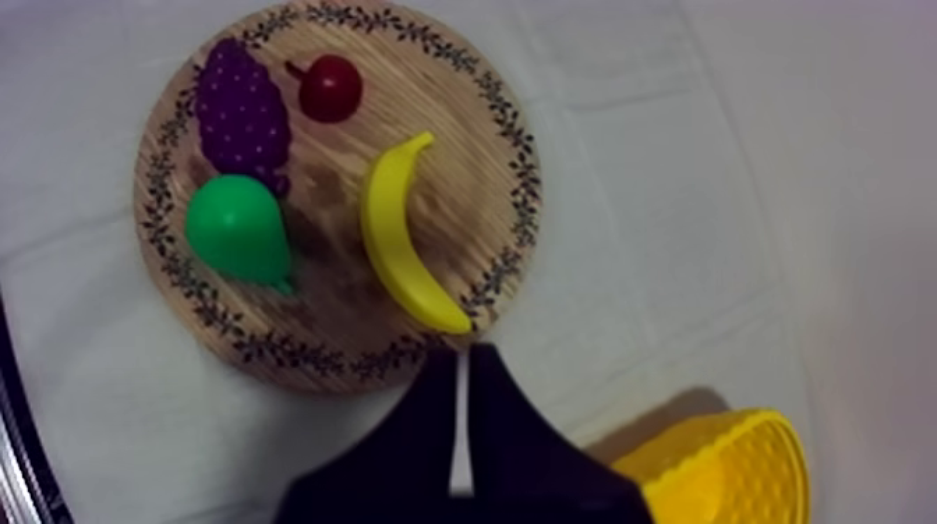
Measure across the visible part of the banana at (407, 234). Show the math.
True size ≈ 12.4 cm
Opposite edges: (390, 148), (425, 324)
Apparent size = √((425 - 390)² + (324 - 148)²) = 179 px
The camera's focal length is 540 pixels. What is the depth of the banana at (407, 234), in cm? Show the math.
Depth = focal length × true size / apparent size = 540 × 12.4 / 179 = 37.4 cm
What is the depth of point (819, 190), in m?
0.461
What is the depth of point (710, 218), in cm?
48.5
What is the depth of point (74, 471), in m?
0.288
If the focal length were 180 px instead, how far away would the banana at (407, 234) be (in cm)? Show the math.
Depth = focal length × true size / apparent size = 180 × 12.4 / 179 = 12.5 cm
